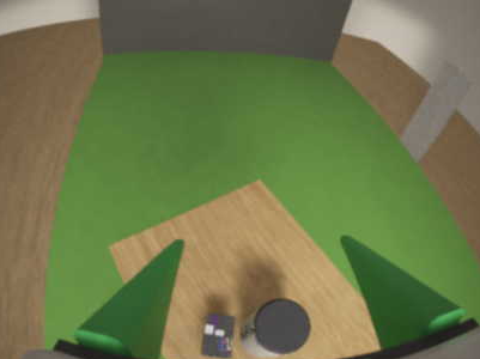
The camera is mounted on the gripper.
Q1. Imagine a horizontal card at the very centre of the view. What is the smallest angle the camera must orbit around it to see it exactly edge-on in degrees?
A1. 49°

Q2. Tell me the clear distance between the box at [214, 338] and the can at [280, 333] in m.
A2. 0.014 m

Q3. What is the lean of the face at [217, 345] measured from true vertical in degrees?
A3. 90°

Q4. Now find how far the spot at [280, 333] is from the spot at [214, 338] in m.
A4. 0.094 m

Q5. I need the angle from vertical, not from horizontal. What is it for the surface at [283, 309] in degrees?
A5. 90°

